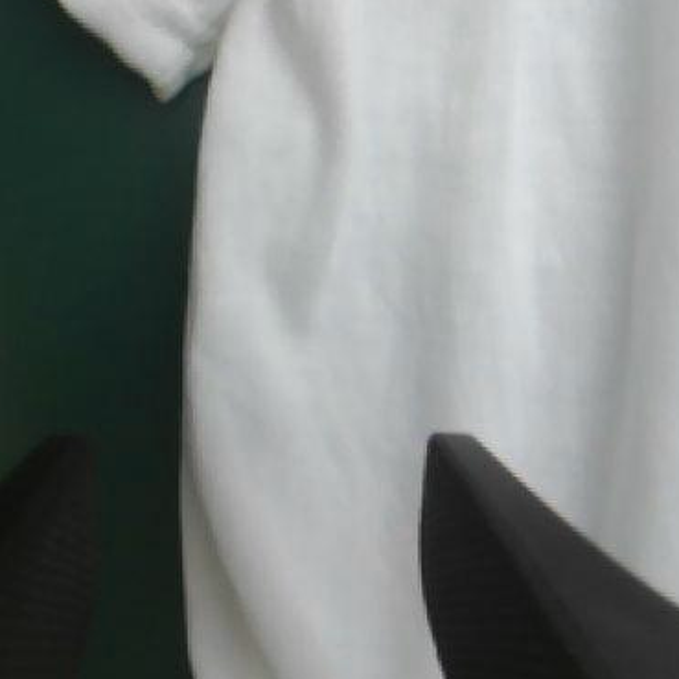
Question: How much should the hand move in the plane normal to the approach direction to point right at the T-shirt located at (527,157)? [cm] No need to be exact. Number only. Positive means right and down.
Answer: [5, -3]

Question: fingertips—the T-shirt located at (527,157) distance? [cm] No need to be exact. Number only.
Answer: 9

